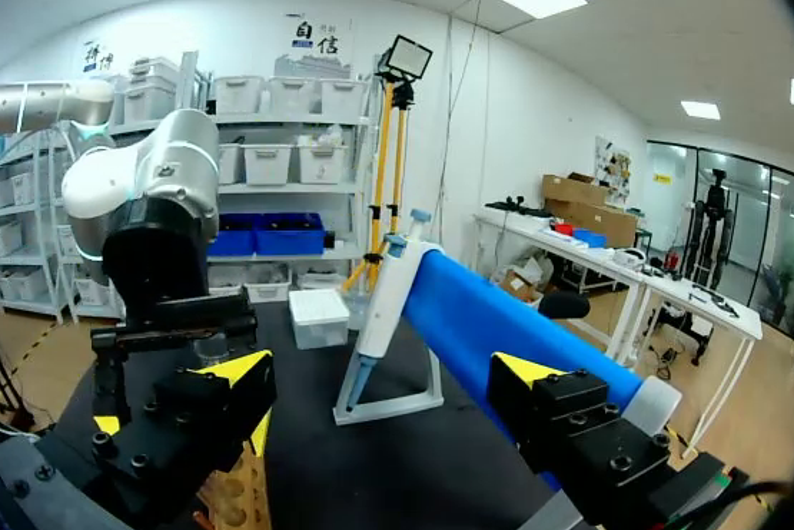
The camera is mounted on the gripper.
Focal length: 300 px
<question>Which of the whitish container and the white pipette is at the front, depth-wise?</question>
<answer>white pipette</answer>
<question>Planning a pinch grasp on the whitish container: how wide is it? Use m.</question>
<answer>0.106</answer>
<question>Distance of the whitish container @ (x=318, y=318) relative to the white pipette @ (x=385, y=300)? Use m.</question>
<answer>0.304</answer>
